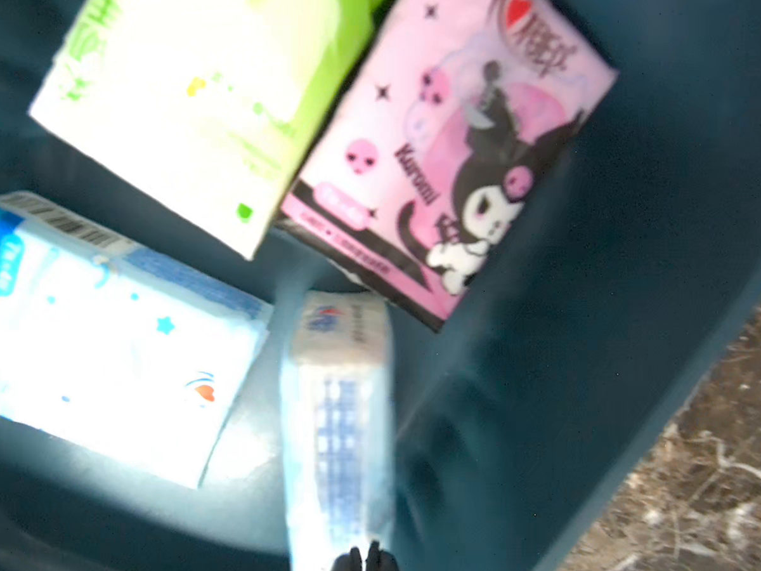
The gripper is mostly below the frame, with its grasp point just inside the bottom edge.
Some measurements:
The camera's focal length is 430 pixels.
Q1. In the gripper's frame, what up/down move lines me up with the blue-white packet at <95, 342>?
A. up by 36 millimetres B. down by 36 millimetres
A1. A.

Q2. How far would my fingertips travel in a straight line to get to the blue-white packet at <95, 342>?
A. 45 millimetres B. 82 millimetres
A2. B.

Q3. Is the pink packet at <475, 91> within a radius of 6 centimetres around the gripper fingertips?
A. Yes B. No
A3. B.

